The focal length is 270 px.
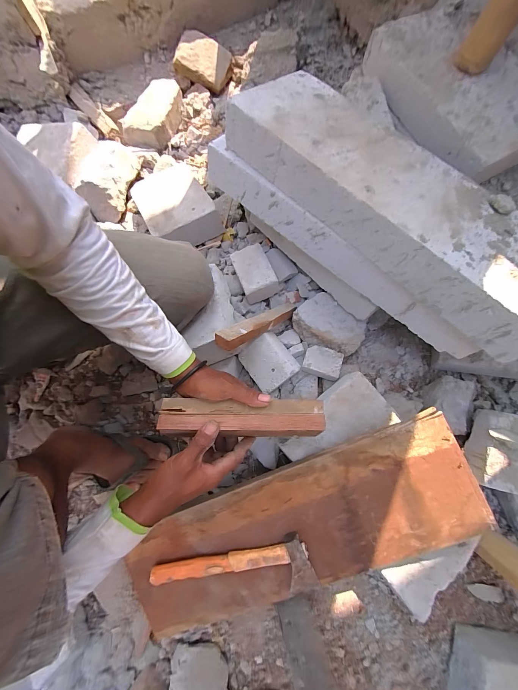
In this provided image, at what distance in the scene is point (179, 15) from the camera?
2.674 ft

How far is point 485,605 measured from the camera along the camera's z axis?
0.51 metres

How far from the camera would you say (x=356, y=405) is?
486mm

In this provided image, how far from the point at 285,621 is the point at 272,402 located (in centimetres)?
38.9

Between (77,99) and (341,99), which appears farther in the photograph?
(77,99)

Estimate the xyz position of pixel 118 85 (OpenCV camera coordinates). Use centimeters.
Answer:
(-44.8, -83.2, 85.7)

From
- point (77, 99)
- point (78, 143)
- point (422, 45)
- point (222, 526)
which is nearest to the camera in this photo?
point (222, 526)

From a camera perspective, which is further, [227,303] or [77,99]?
[77,99]

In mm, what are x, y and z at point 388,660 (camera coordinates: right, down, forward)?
(229, 560, 475)

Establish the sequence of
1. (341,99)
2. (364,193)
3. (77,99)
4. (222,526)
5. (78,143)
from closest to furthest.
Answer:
(364,193) < (222,526) < (341,99) < (78,143) < (77,99)

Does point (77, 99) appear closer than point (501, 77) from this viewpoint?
No

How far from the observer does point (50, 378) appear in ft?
2.04

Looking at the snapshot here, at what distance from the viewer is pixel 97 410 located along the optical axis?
23.65 inches

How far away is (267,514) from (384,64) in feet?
3.11

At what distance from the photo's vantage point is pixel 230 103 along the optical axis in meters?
0.46

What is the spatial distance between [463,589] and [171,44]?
1632 mm

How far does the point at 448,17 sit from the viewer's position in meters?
0.59

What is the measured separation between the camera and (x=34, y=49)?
705mm

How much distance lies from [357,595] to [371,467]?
29.0 cm

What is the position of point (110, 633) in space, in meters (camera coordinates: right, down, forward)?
(-0.281, 0.549, 0.510)

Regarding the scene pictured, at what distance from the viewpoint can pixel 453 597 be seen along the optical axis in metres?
0.51

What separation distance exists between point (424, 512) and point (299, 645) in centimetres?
28.2

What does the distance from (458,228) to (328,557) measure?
0.54 m
